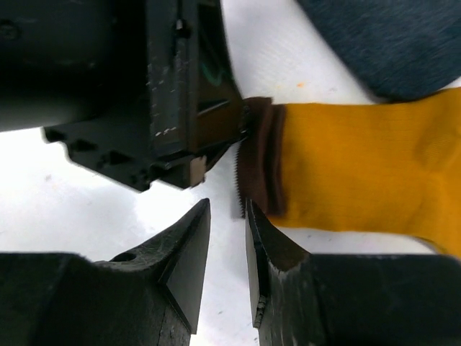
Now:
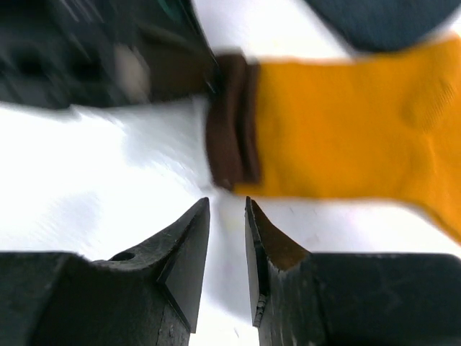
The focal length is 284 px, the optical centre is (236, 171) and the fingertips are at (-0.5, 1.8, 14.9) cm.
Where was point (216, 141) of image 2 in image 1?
[245, 177]
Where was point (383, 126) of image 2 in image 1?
[397, 167]
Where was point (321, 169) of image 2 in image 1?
[338, 204]
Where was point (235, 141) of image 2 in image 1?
[262, 178]
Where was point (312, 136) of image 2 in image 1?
[332, 174]
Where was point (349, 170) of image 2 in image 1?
[364, 206]
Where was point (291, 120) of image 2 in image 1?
[313, 159]
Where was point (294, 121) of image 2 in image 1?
[316, 160]
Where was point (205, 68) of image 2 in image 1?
[241, 119]
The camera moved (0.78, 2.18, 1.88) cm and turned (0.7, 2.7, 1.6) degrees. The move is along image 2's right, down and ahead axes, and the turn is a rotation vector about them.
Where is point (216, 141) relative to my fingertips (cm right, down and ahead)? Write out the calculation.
Same point in image 1: (245, 177)
Lens distortion: small
Without the rotation = (245, 177) rotated by (-0.7, -2.7, -1.6) degrees = (232, 180)
Disparity in y = 180 - 141 = 39 px
Pixels from centre = 180 - 171 = 9 px
Depth = (focal length * move down - pixels from centre * move ahead) / disparity = (284 * 2.18 - 9 * 1.88) / 39 = (619.12 - 16.92) / 39 = 602.2 / 39 = 15.4 cm
Right of the camera = (x - centre x) * depth / focal length = (216 - 236) * 15.4 / 284 = -1.1 cm
Down from the camera = (y - centre y) * depth / focal length = (141 - 171) * 15.4 / 284 = -1.6 cm
Offset = (right, down, depth) - fingertips = (-1.1, -1.6, 15.4) - (-0.5, 1.8, 14.9) = (-0.6, -3.4, 0.5) cm
Between the fingers? no
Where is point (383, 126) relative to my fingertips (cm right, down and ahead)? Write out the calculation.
Same point in image 1: (397, 167)
Lens distortion: small
Without the rotation = (397, 167) rotated by (-0.7, -2.7, -1.6) degrees = (380, 166)
Disparity in y = 166 - 126 = 40 px
Pixels from centre = 166 - 171 = -5 px
Depth = (focal length * move down - pixels from centre * move ahead) / disparity = (284 * 2.18 - (-5) * 1.88) / 40 = (619.12 - (-9.4)) / 40 = 628.52 / 40 = 15.7 cm
Right of the camera = (x - centre x) * depth / focal length = (383 - 236) * 15.7 / 284 = 8.1 cm
Down from the camera = (y - centre y) * depth / focal length = (126 - 171) * 15.7 / 284 = -2.5 cm
Offset = (right, down, depth) - fingertips = (8.1, -2.5, 15.7) - (-0.5, 1.8, 14.9) = (8.6, -4.3, 0.8) cm
Between the fingers? no
